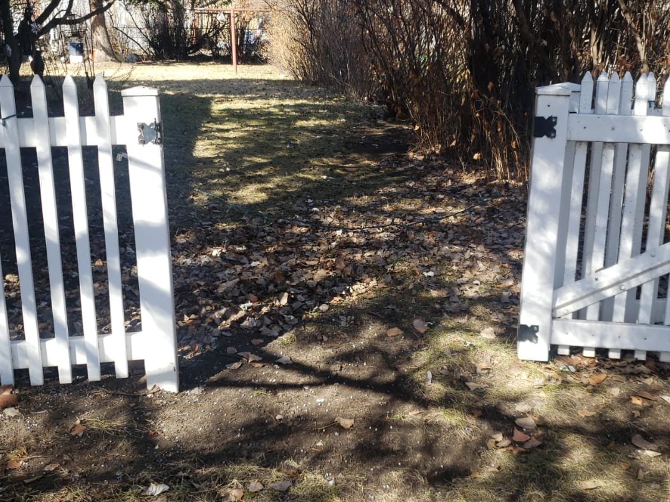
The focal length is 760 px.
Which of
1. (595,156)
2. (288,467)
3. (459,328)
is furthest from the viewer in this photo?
(459,328)

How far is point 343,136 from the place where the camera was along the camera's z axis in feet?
36.8

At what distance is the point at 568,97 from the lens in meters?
3.50

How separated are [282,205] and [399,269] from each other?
228 centimetres

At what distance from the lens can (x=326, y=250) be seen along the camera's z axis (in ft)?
19.8

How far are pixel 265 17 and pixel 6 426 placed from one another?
22.9 m

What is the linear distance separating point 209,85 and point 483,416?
15.3m

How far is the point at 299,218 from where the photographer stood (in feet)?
23.1

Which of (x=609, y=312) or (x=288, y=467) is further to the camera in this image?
(x=609, y=312)

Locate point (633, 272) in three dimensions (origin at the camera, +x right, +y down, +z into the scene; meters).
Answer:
(1.49, 0.11, 3.74)

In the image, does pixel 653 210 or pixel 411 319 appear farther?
pixel 411 319

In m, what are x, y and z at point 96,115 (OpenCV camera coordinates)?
(-1.04, -0.59, 3.36)

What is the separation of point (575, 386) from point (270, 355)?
1597mm

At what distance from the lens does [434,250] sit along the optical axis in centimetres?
595

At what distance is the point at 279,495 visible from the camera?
297cm

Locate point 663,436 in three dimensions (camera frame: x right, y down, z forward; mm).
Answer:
(1457, 826, 3317)

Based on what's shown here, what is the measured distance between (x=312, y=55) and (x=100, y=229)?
12.0m

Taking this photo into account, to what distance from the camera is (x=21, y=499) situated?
9.65 feet

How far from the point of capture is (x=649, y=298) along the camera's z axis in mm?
3781

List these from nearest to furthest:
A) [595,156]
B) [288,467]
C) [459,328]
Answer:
[288,467], [595,156], [459,328]

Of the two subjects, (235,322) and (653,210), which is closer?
(653,210)

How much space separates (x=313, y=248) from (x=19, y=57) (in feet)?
18.5

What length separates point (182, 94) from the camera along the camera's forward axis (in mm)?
14852
